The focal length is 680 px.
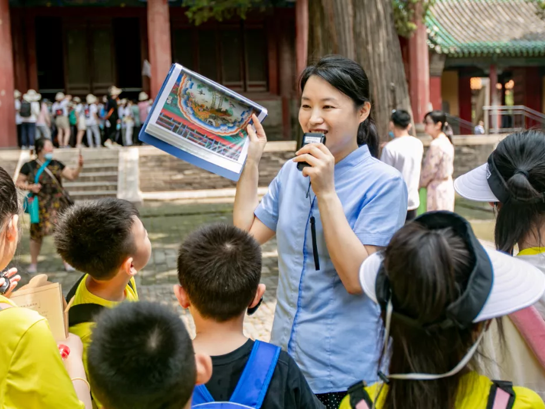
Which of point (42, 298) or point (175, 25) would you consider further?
point (175, 25)

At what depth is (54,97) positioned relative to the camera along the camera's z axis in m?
19.9

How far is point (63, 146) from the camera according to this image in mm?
17190

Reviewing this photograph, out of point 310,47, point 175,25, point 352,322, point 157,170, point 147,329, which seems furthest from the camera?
point 175,25

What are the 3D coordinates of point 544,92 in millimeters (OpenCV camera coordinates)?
(10265, -4233, 25714)

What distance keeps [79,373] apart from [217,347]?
0.37 metres

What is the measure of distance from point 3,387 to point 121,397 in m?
0.32

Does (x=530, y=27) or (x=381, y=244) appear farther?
(x=530, y=27)

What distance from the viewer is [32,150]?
8.08 meters

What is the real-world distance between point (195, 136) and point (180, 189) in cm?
1333

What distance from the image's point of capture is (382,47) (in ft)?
22.5

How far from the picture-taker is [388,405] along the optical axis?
1516mm

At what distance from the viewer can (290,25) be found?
20422 mm

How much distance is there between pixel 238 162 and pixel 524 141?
1032 millimetres

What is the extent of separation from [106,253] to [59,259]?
6771 millimetres

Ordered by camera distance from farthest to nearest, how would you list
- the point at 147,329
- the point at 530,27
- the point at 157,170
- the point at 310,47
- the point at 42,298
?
1. the point at 530,27
2. the point at 157,170
3. the point at 310,47
4. the point at 42,298
5. the point at 147,329

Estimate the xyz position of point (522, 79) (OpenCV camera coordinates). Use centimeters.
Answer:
(939, -470, 2565)

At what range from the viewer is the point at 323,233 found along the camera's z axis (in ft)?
6.98

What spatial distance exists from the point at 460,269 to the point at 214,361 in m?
0.70

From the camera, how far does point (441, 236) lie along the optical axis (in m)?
1.42

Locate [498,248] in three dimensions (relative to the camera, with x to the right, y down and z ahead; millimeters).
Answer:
(692, 136, 2092)

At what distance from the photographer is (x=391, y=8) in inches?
280

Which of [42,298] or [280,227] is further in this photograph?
[280,227]
